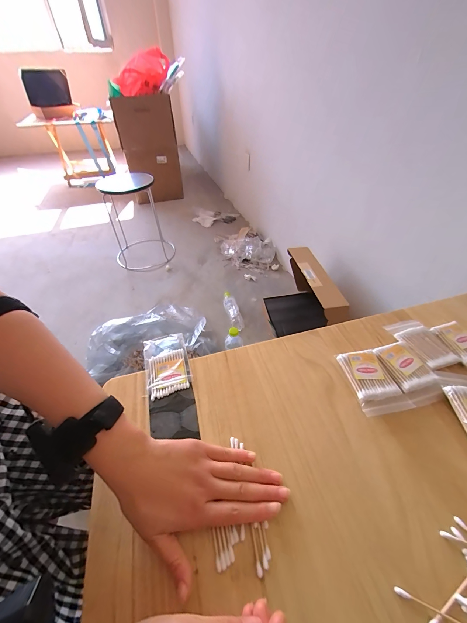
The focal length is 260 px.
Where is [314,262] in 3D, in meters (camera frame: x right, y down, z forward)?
(0.294, -0.178, 0.936)

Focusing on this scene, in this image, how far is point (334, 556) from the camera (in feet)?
0.80

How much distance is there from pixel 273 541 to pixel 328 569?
0.173ft

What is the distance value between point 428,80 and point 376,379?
0.62 meters

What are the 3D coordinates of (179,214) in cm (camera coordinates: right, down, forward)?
(-43.6, -77.3, 205.8)

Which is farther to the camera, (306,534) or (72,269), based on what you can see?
(72,269)

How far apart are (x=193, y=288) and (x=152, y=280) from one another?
0.26m

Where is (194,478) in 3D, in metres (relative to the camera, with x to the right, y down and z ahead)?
(-0.040, 0.173, 0.266)

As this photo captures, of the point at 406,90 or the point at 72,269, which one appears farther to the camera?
the point at 72,269

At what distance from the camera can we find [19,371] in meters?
0.25

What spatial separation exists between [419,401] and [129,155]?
2448mm

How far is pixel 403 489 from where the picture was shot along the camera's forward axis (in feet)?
0.91

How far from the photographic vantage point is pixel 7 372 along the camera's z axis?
246mm

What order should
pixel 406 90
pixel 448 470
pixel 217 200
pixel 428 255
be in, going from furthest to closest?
pixel 217 200, pixel 428 255, pixel 406 90, pixel 448 470

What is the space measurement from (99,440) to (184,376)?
150 millimetres

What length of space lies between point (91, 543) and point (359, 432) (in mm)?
315

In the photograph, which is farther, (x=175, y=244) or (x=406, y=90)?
(x=175, y=244)

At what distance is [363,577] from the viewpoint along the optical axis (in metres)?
0.23

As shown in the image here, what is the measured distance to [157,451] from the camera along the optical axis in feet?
0.88

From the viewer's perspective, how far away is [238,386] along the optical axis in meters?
0.37

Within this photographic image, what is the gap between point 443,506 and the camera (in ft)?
0.87

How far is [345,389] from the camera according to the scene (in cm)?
36.3

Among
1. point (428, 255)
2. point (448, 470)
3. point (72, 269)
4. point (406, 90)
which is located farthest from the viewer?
point (72, 269)
